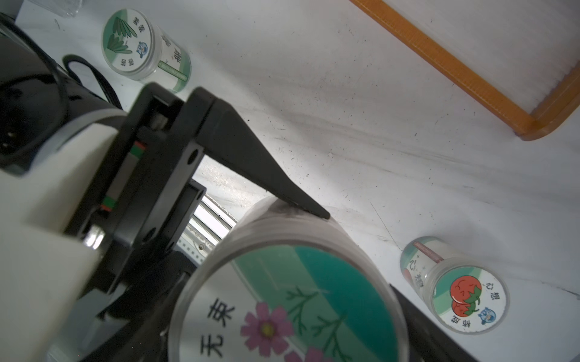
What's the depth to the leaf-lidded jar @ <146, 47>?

271 mm

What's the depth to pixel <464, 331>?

238 mm

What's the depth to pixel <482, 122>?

292 mm

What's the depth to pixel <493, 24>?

279 mm

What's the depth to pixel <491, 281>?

231 mm

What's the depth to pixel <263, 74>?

335 mm

